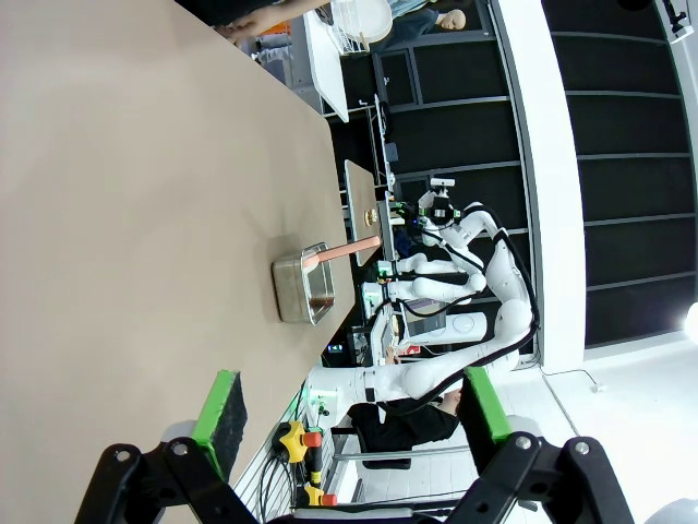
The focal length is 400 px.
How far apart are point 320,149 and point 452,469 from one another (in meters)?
2.681

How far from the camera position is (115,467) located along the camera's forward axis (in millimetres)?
81

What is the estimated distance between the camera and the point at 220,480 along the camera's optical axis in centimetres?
8.4

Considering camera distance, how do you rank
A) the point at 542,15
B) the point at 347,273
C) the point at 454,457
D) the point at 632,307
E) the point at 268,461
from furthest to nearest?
the point at 632,307 → the point at 542,15 → the point at 454,457 → the point at 347,273 → the point at 268,461

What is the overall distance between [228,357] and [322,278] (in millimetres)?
348

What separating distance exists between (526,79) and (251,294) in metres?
3.917

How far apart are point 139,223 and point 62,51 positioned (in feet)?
0.557

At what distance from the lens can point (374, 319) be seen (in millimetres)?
2197

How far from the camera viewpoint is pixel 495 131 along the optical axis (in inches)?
142.87

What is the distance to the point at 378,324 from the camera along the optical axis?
7.382 feet

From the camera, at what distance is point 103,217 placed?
27.6 cm

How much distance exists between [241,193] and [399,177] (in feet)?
11.502

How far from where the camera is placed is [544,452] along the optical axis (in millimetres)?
96

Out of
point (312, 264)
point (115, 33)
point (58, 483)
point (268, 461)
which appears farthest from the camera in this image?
point (268, 461)

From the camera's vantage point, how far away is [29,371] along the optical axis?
18.8cm

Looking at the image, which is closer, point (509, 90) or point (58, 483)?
point (58, 483)

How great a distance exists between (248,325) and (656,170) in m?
4.521

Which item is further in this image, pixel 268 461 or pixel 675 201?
pixel 675 201

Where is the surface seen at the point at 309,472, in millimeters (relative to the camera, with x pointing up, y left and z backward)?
(-561, 106, -992)

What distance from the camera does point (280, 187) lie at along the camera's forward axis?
0.709 meters

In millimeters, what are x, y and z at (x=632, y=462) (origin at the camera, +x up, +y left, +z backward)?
(-1481, -2175, -2205)

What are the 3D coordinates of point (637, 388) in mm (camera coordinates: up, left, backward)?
(-1157, -2809, -2988)
